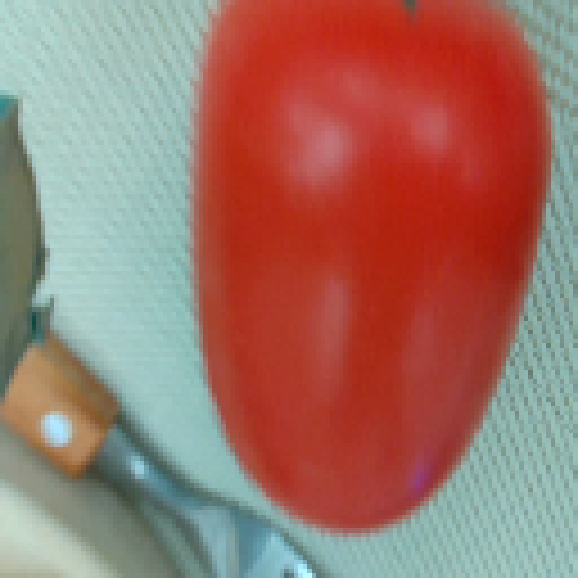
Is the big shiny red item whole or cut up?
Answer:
Whole, as far as can be seen
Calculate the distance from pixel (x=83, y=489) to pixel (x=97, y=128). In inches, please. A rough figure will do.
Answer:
2
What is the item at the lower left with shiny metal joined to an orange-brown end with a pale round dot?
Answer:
It looks like a utensil or tool with a wood-coloured handle, only partly in view.
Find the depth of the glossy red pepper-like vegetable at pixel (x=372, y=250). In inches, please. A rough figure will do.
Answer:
2
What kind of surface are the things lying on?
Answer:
A pale green-grey, woven-looking surface
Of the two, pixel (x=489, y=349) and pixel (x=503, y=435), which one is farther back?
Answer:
pixel (x=503, y=435)
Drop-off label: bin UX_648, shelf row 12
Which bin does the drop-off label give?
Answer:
Bin UX_648
